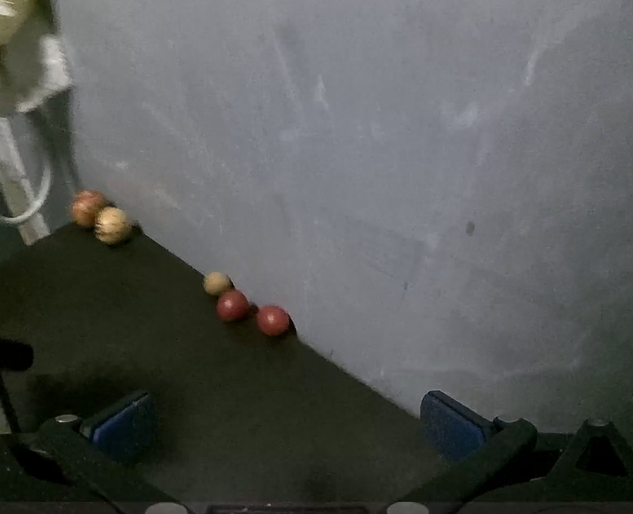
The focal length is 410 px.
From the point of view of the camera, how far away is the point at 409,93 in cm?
19.3

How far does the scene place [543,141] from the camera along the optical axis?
0.516 ft

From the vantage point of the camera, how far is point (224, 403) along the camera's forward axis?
0.320m

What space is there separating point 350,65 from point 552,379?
0.209 m

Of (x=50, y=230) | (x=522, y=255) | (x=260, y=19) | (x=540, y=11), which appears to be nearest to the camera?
(x=540, y=11)

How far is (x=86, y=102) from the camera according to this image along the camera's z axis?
0.499m

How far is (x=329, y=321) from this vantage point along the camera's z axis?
1.108 feet

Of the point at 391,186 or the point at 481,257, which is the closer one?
the point at 481,257

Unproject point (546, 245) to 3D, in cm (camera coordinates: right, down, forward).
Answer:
(11.2, -0.8, 17.8)

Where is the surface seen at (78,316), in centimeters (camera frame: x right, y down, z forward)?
(-27.5, 6.5, 41.8)

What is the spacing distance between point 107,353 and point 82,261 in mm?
208

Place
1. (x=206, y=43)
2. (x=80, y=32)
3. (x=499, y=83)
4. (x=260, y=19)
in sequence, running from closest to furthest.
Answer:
(x=499, y=83) < (x=260, y=19) < (x=206, y=43) < (x=80, y=32)

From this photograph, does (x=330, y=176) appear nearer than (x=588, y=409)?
No

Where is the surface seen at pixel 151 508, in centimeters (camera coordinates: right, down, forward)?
(-2.5, 3.8, 5.1)

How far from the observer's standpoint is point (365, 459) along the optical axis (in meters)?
0.273

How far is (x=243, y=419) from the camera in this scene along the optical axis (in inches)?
12.06

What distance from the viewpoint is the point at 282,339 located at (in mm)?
378

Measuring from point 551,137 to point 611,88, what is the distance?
38 millimetres

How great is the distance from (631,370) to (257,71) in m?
0.287

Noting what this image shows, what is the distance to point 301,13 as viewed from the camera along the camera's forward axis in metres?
0.208

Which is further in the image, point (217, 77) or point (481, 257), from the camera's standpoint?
point (217, 77)

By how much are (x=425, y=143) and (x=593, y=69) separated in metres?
0.097

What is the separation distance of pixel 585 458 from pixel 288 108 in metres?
0.245
